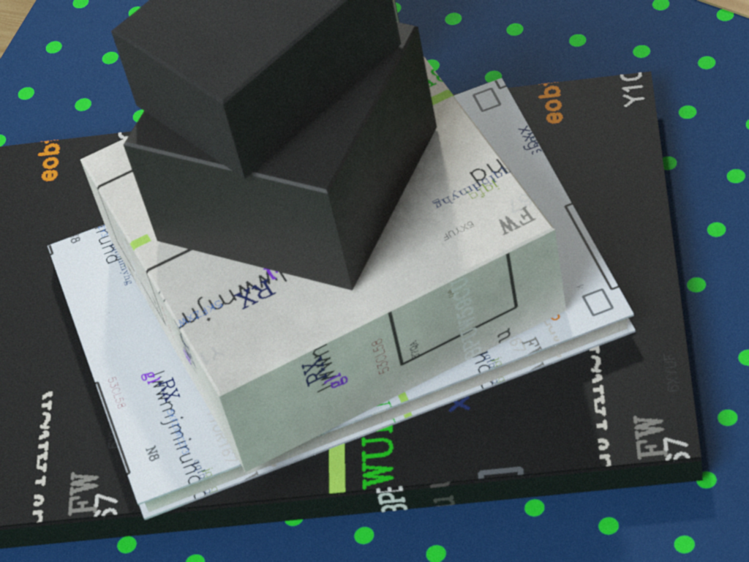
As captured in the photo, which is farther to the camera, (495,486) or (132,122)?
(132,122)

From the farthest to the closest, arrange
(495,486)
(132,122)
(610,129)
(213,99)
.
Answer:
(132,122) > (610,129) > (495,486) > (213,99)

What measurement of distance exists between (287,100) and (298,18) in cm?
2.5

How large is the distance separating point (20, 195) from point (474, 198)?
19.2 centimetres

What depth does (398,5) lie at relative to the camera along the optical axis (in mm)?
894

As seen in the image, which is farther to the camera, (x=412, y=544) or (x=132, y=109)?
(x=132, y=109)

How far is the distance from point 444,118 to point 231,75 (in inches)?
4.42

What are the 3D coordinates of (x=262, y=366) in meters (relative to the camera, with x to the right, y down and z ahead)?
(-0.035, 0.027, 0.713)

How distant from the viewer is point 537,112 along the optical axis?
0.83m

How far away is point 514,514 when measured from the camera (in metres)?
0.75

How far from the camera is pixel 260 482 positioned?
753mm

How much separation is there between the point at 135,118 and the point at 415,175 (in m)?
0.17

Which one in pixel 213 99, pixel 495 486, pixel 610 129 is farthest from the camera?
pixel 610 129

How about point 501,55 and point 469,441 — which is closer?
point 469,441

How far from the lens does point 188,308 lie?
0.73 metres

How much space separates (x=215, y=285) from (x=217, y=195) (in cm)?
3.6

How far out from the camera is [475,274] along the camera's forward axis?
2.384 ft

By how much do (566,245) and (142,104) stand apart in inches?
6.23

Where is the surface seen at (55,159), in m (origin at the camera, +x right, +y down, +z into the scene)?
(-0.118, -0.045, 0.854)

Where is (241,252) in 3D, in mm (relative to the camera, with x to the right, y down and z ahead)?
(-42, -9, 734)

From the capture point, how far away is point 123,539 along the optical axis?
2.500ft

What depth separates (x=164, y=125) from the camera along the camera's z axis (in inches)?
28.08

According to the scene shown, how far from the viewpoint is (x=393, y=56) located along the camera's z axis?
71.7cm
